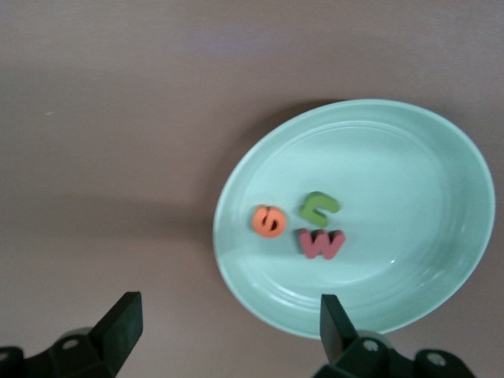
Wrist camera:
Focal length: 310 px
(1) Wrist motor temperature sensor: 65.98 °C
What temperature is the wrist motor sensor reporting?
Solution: 65.98 °C
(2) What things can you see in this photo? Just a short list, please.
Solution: A plate, three colourful letters, black gripper fingers
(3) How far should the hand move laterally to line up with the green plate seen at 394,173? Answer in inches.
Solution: 4.5 inches to the right to line up with the green plate seen at 394,173.
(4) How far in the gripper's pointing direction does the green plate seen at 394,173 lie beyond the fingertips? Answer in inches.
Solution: 2.6 inches in the pointing direction.
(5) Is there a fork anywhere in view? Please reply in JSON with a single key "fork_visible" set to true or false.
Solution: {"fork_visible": false}
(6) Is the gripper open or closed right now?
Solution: Open
